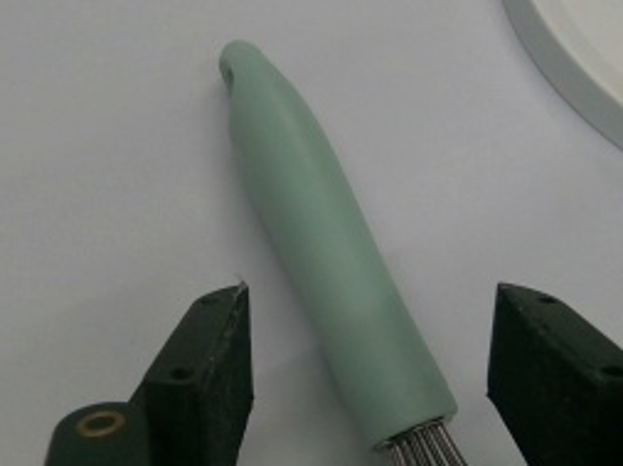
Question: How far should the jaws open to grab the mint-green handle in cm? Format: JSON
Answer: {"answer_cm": 2.2}

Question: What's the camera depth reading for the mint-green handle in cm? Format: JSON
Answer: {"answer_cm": 11.2}

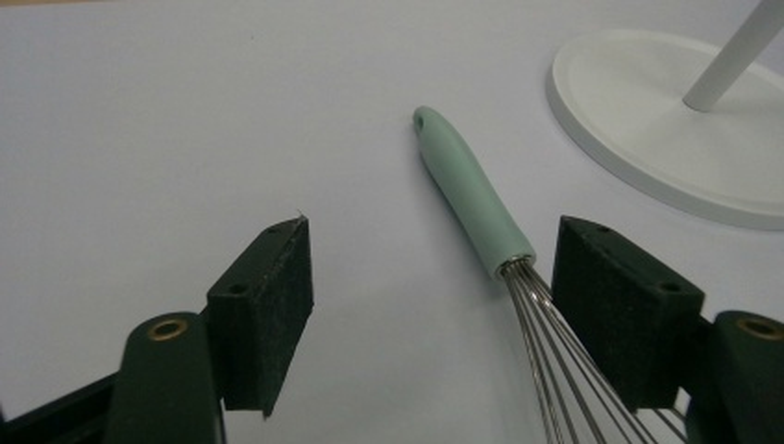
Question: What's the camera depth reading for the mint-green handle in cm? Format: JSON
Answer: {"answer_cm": 17.4}

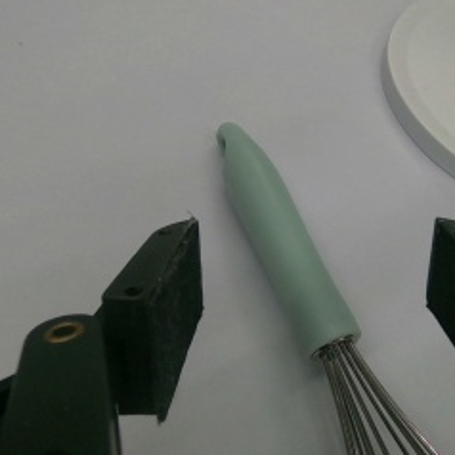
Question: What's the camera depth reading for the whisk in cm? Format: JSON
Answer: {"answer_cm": 14.9}

